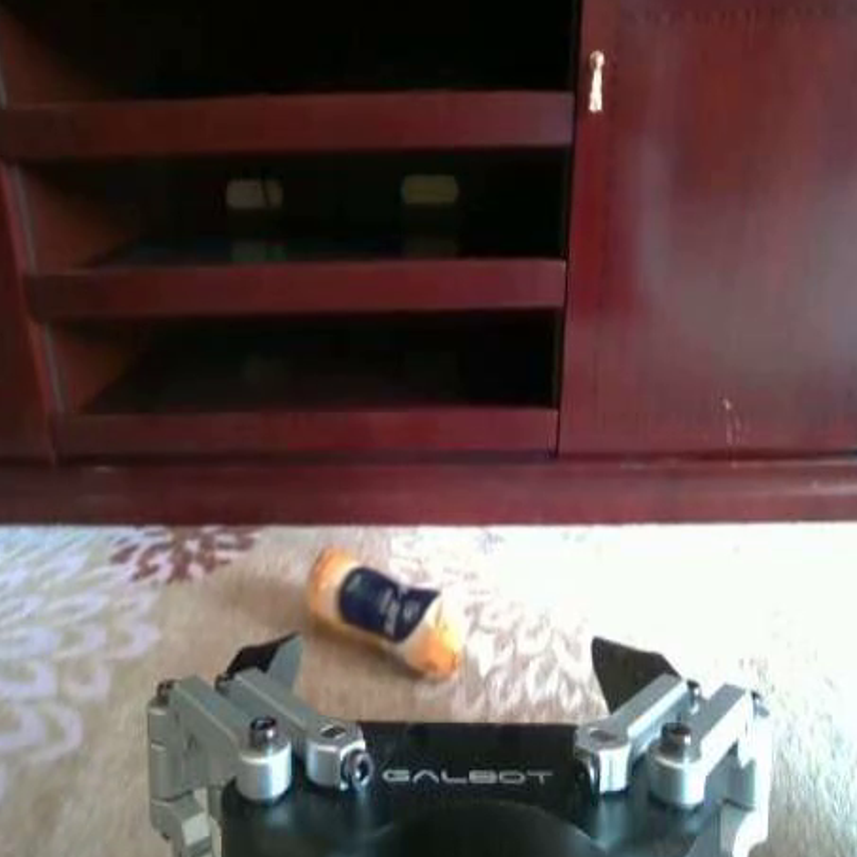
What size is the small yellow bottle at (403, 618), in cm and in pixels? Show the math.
Physical size ≈ 18.1 cm
Opposite edges: (311, 573), (462, 648)
Size in pixels = √((462 - 311)² + (648 - 573)²) = 169 px
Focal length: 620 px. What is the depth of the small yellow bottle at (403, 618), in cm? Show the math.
Depth = focal length · physical size / size in pixels = 620 · 18.1 / 169 = 66.4 cm
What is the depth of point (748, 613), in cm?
70.2
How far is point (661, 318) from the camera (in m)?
0.817
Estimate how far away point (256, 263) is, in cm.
80.3
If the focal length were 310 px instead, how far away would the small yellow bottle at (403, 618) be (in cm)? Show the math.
Depth = focal length · physical size / size in pixels = 310 · 18.1 / 169 = 33.2 cm
